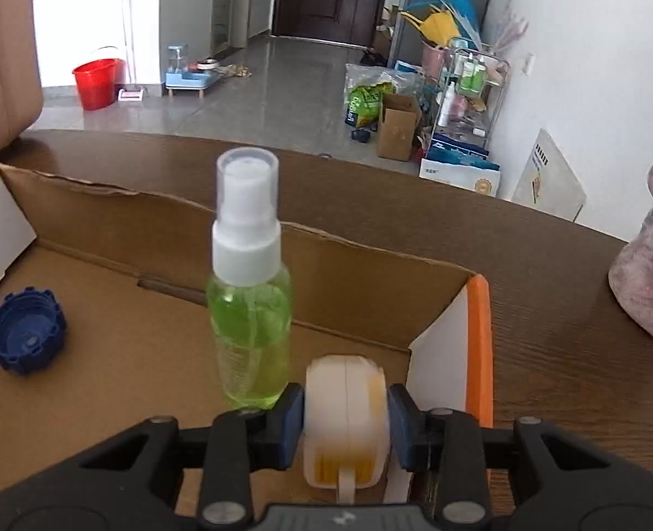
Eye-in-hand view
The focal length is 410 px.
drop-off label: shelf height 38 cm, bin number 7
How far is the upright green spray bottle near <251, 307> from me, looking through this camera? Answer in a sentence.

The distance between the camera and the upright green spray bottle near <251, 307> comes out to 0.14 m.

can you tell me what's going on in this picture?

a black gripper is holding a rounded whitish object over an open cardboard box on a dark wooden table, with a small spray bottle and a blue cap-like piece in the box and a cluttered room behind.

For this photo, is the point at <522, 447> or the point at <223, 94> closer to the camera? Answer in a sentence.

Looking at the point at <522, 447> and the point at <223, 94>, what sits nearer the lens is the point at <522, 447>.

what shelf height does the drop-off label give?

the label gives a shelf height of 38 cm.

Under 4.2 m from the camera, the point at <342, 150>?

yes

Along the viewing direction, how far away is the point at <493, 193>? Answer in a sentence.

The point at <493, 193> is at a depth of 1.40 m.

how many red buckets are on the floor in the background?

there is one red bucket on the floor.

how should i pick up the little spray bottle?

grip it gently around the body and keep it upright, without pressing down on the top.

